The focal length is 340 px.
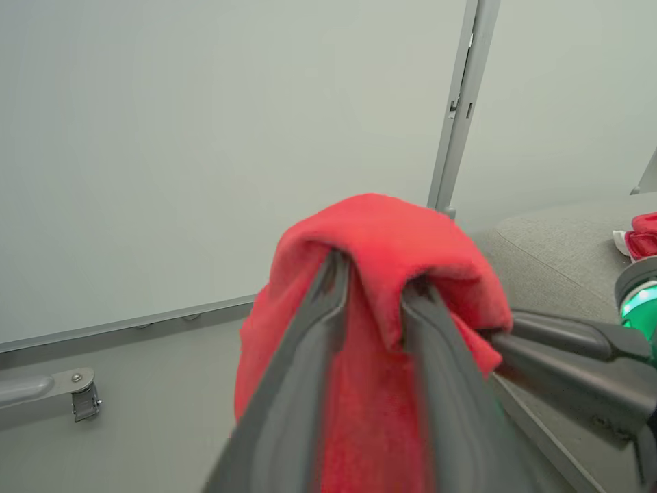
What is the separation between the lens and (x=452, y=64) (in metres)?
0.650

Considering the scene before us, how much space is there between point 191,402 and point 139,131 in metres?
0.467

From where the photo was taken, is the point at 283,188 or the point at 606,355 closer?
the point at 606,355

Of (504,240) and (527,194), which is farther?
(527,194)

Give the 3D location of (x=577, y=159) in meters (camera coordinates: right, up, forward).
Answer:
(0.783, 0.274, 0.951)

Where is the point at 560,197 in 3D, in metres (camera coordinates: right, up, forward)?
(0.763, 0.161, 1.012)

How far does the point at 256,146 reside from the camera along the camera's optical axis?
1.955 feet

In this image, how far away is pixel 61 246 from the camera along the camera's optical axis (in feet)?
1.867

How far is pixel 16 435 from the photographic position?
56.0 cm

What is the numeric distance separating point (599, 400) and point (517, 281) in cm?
43.9

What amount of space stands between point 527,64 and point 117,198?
2.907 ft

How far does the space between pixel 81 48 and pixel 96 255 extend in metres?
0.321

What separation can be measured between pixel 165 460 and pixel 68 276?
1.126ft

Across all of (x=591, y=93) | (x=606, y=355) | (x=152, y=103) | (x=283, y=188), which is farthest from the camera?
(x=591, y=93)

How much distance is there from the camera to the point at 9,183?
0.498 m

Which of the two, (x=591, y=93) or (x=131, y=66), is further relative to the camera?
(x=591, y=93)

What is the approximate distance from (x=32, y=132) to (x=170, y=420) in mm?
488

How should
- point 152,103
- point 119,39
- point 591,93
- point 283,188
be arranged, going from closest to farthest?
point 119,39, point 152,103, point 283,188, point 591,93

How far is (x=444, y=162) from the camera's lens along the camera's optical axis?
77.7 cm

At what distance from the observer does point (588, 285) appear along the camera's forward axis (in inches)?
16.48

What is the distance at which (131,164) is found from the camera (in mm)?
543

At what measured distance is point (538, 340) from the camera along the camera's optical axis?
0.387ft

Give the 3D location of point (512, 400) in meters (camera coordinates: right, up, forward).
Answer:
(0.302, -0.253, 0.520)
